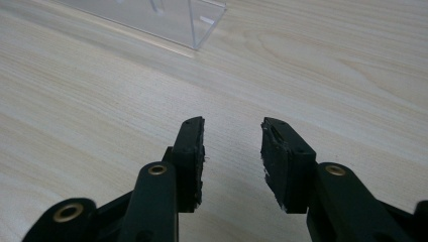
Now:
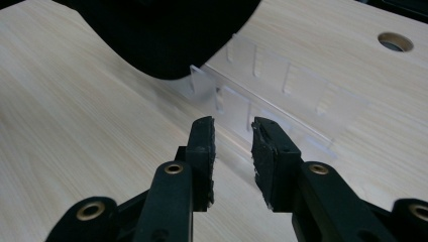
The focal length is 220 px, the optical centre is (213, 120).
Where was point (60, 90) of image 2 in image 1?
out of view
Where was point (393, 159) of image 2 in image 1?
[291, 10]
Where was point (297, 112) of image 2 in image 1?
out of view
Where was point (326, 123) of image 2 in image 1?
out of view
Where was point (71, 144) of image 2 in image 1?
out of view
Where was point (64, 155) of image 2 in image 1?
out of view
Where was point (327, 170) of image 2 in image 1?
on the gripper
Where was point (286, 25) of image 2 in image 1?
out of view
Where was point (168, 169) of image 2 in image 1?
on the gripper
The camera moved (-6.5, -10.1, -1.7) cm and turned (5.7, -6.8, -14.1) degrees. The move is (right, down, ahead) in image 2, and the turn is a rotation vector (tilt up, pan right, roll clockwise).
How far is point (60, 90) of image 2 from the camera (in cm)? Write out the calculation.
In image 1: out of view, so can't triangulate
Estimated depth ≈ 27.2 cm
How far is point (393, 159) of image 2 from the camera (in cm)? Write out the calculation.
In image 1: (291, 10)
Lens distortion: small
With the camera's turn undone = (291, 10) rotated by (-5.7, 6.8, 14.1) degrees = (341, 56)
Parallax in y = 56 − 159 = -103 px
Pixels from centre = 56 − 120 = -64 px
Depth = (focal length × move down − pixels from centre × move ahead) / parallax = (220 × (-10.1) − (-64) × (-1.7)) / (-103) = (-2222 − 108.8) / (-103) = -2330.8 / (-103) = 22.6 cm
